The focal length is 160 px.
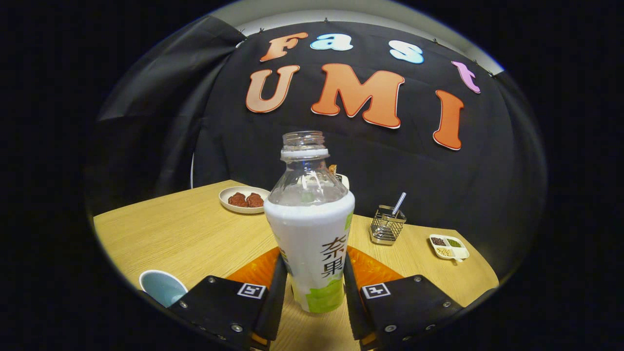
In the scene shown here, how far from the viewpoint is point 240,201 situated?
435 millimetres

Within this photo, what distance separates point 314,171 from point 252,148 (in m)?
0.703

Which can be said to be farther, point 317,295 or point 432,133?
point 432,133

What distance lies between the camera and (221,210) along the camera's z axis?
1.238 ft

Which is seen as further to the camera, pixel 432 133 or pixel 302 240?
pixel 432 133

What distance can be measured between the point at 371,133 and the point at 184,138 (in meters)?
1.046

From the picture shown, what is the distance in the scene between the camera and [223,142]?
75.0 centimetres

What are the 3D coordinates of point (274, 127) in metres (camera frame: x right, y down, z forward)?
(-0.184, -0.274, 0.648)

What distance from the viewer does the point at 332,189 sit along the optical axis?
0.091 meters

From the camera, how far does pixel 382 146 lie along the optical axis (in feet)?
1.754

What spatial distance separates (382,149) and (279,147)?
0.419 m

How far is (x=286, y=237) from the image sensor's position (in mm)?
87

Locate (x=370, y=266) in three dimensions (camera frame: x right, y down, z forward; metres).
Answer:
(0.040, 0.072, 0.098)

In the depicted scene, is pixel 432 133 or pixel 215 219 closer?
pixel 215 219

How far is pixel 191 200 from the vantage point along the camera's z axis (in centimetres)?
39.0

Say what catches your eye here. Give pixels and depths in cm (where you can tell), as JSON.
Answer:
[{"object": "wire basket", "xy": [386, 224]}, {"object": "divided dish", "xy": [448, 246]}, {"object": "tabletop", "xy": [185, 234], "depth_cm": 24.3}, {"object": "plate", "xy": [235, 208], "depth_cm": 37.3}]

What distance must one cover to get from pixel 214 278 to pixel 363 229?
0.386 metres

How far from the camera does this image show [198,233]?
26.2 cm
